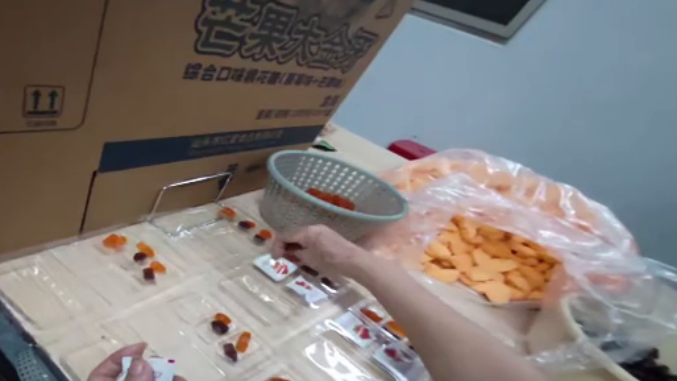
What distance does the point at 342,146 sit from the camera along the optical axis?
4.128ft

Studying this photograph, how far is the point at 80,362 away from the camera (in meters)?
0.28

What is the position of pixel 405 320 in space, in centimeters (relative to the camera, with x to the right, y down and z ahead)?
(5.9, 15.4, 38.3)

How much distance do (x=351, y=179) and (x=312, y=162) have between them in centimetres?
8.1

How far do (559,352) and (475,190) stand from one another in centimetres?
30.0

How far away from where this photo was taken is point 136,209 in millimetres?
473

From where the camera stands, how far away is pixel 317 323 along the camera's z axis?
1.543 feet

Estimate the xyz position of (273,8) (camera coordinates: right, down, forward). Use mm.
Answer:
(-67, -226, 429)

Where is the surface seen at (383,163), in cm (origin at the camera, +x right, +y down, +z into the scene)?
(10.4, -8.8, 120.2)

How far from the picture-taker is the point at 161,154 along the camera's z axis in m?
0.43

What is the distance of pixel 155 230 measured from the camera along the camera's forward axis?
506mm

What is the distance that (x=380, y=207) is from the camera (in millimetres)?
750

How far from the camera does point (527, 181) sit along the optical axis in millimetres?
833

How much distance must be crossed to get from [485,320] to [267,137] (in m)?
0.48

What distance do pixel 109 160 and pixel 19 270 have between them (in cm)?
17.5

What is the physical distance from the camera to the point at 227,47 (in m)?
0.41
